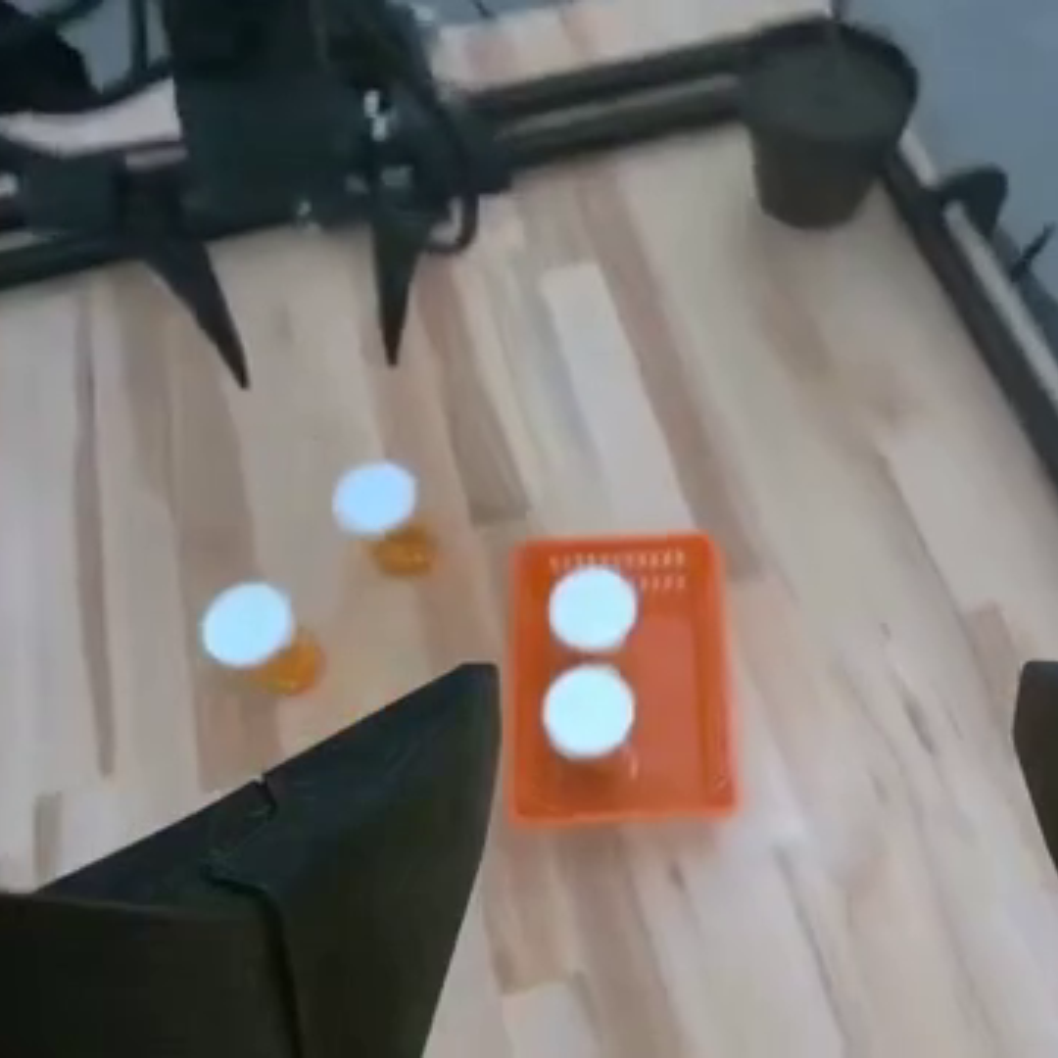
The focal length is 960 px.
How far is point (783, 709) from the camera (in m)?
0.539
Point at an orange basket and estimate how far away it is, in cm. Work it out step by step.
Location: (677, 783)
Edge pixels: (616, 540), (623, 819)
Size in the image = √((623 - 616)² + (819 - 540)²) = 279 px
True size ≈ 15.1 cm
Depth = focal length · true size / size in the image = 960 · 15.1 / 279 = 52.0 cm
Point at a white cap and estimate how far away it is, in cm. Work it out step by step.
Location: (592, 700)
Edge pixels: (589, 665), (589, 759)
Size in the image = 759 - 665 = 94 px
True size ≈ 4.6 cm
Depth = focal length · true size / size in the image = 960 · 4.6 / 94 = 47.0 cm
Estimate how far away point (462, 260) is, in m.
0.689
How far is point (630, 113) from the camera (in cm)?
74.2
